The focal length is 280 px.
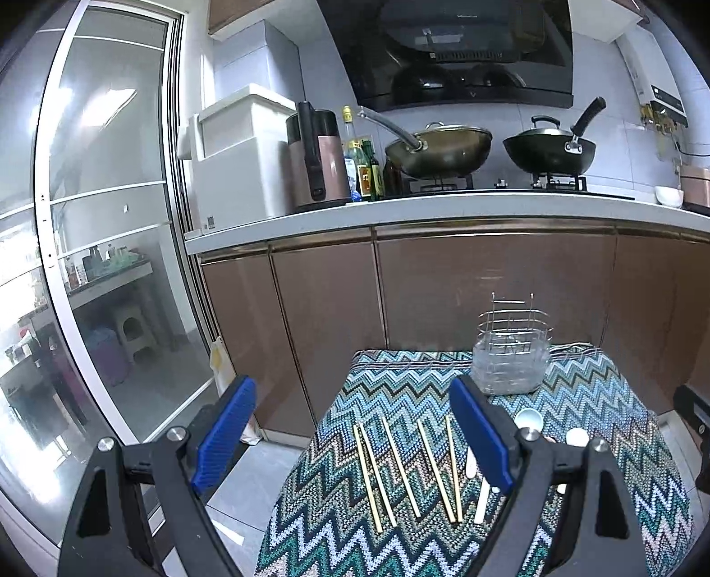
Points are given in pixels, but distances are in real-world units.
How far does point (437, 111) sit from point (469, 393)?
3.697 ft

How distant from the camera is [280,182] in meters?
0.65

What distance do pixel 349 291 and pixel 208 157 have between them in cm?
52.3

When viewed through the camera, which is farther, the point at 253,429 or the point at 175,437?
the point at 253,429

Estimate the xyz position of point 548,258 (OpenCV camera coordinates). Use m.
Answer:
(0.403, -0.066, 0.472)

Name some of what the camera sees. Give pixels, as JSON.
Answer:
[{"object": "zigzag cloth", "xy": [605, 424]}, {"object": "glass sliding door", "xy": [109, 267]}]

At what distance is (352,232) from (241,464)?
936 mm

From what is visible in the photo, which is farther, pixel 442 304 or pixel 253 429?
pixel 253 429

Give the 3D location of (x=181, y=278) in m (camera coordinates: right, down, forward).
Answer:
(-0.664, -0.045, 0.915)

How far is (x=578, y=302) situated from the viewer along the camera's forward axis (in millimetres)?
477

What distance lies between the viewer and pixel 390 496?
11.02 inches

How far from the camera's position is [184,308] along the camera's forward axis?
928mm

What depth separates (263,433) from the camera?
0.93 meters

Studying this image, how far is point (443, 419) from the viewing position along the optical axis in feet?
1.31

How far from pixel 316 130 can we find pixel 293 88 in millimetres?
575

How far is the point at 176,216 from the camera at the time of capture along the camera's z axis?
84.7 centimetres

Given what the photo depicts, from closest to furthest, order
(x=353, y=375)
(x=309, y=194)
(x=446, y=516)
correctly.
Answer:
(x=446, y=516), (x=353, y=375), (x=309, y=194)

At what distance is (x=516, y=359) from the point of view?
388 mm
